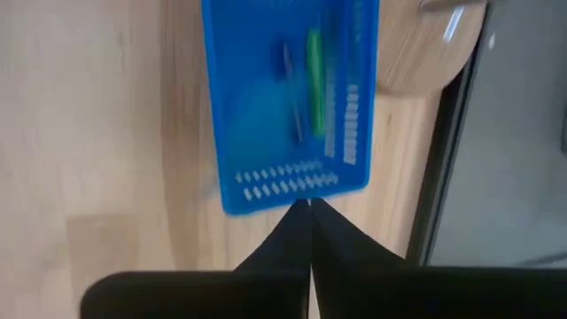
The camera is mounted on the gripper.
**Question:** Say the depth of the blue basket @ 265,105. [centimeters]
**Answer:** 23.4 cm

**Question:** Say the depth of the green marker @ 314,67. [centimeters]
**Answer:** 23.1 cm

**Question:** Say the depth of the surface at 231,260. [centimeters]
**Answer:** 26.2 cm

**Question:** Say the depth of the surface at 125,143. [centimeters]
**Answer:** 20.4 cm

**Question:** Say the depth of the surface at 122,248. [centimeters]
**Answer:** 22.2 cm

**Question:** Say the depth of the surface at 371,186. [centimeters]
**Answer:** 30.1 cm

